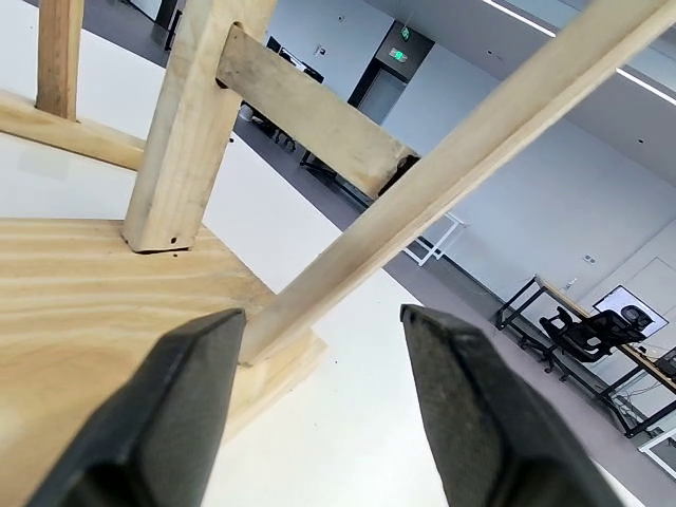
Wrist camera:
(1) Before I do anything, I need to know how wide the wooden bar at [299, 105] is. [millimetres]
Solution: 24 mm
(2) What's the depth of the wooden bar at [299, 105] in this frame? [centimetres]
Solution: 13.6 cm
